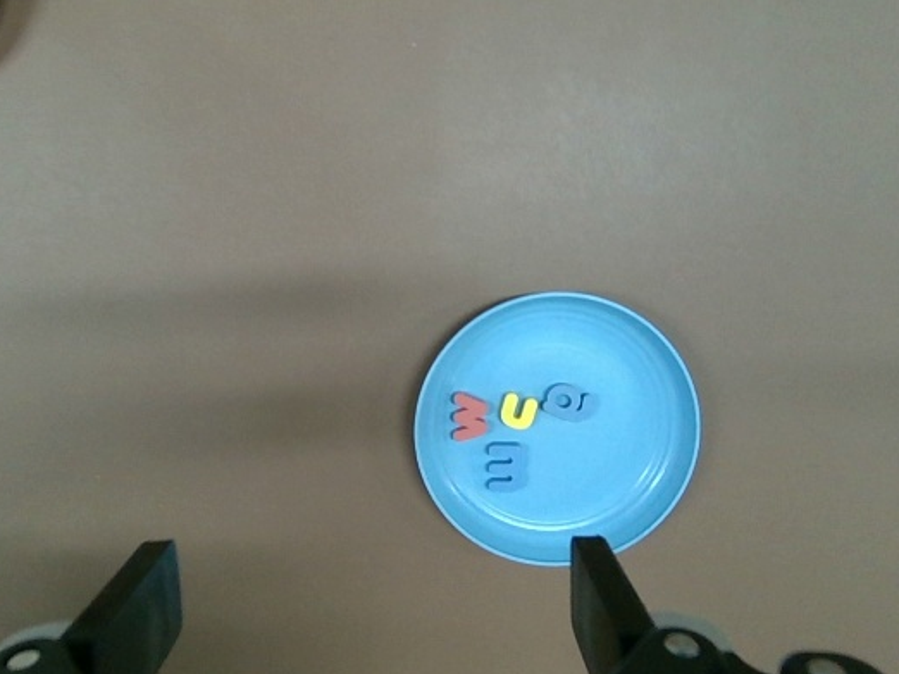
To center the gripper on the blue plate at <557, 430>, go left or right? right
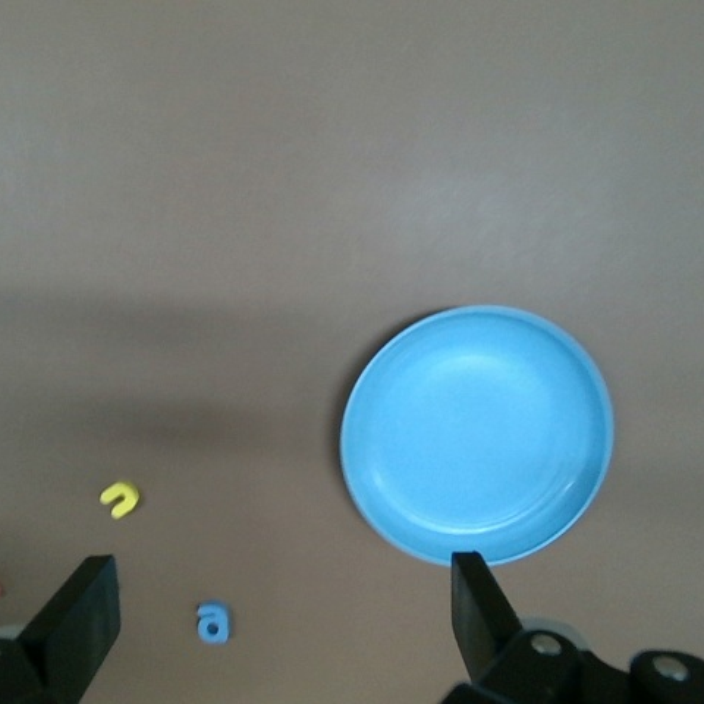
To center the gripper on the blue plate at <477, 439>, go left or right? right
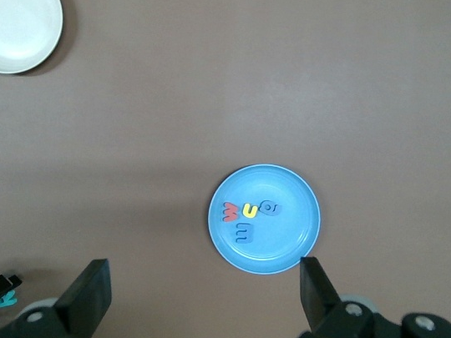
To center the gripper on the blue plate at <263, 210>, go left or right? right
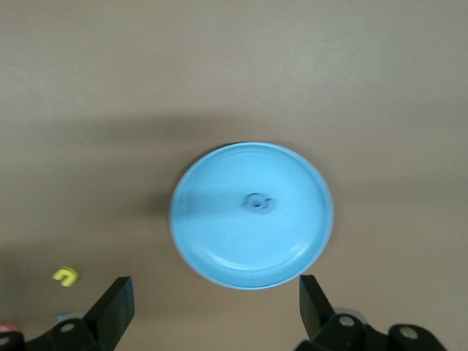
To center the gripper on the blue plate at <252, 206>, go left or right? right
